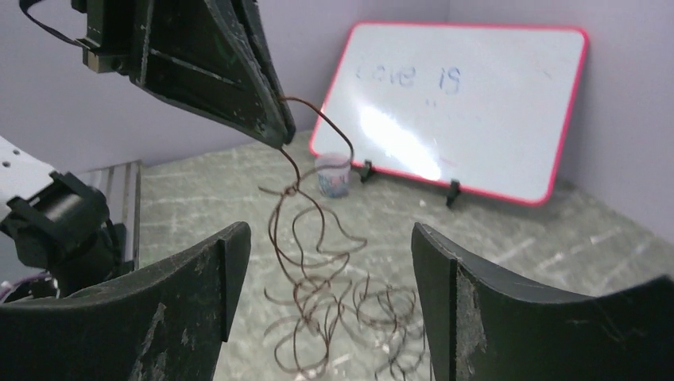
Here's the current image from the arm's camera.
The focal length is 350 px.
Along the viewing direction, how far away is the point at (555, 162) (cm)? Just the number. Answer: 50.4
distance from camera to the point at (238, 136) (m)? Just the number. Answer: 0.728
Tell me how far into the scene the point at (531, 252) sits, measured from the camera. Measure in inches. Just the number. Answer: 19.1
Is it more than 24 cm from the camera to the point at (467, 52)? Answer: yes
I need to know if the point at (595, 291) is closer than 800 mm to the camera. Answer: yes
